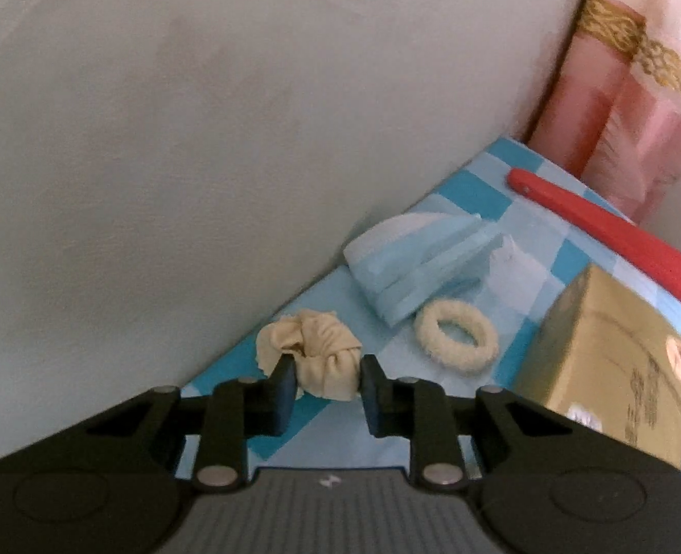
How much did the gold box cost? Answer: I can't tell the gold box's price from the photo.
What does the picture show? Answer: A black gripper is at a beige scrunched fabric piece on a blue checkered cloth, near a face mask, a fuzzy cream ring, a gold box and a long red object.
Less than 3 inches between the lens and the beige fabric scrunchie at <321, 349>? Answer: no
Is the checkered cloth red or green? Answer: Blue
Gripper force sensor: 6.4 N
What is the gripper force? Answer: The gripper force is 6.4 N.
